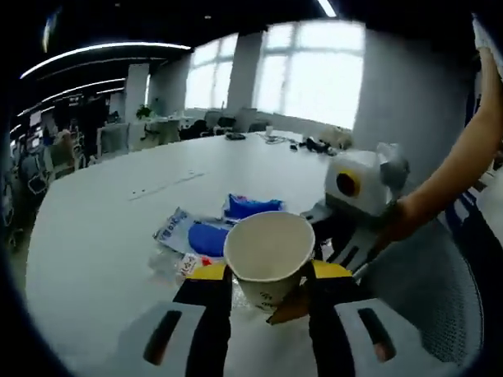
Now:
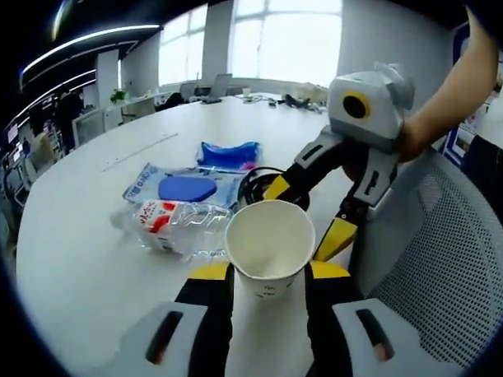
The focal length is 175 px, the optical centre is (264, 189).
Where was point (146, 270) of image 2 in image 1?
hidden
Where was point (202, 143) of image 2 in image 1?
[230, 195]
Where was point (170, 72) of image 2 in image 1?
[197, 96]
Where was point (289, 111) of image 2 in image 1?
[309, 155]
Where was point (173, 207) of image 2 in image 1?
[209, 264]
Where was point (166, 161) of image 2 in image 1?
[193, 203]
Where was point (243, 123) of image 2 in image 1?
[266, 169]
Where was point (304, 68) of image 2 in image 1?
[326, 108]
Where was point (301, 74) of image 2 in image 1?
[323, 114]
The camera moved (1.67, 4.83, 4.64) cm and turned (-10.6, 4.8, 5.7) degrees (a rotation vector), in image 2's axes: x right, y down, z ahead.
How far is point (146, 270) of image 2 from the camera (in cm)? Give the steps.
Match in image 1: hidden, so can't triangulate
Depth ≈ 15.7 cm
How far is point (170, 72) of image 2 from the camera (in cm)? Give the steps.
Match in image 1: (197, 96)
Lens distortion: too large to triangulate
Depth ≈ 290.4 cm
